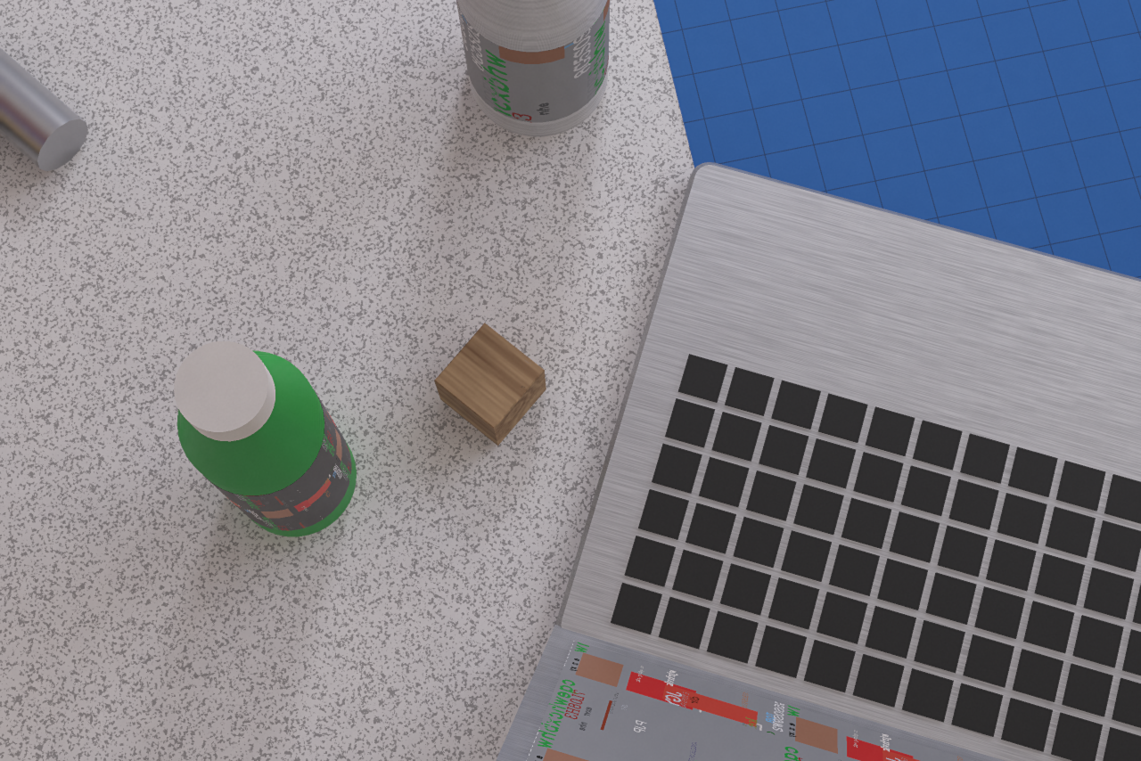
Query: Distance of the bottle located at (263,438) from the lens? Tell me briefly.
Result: The bottle located at (263,438) appears at a camera distance of 21.8 inches.
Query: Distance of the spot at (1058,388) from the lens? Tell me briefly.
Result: The spot at (1058,388) appears at a camera distance of 26.2 inches.
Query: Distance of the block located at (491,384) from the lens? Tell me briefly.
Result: The block located at (491,384) appears at a camera distance of 25.6 inches.
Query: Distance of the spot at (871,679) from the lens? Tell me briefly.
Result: The spot at (871,679) appears at a camera distance of 25.0 inches.
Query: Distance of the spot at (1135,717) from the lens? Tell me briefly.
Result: The spot at (1135,717) appears at a camera distance of 24.8 inches.
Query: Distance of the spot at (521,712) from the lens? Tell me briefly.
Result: The spot at (521,712) appears at a camera distance of 22.3 inches.
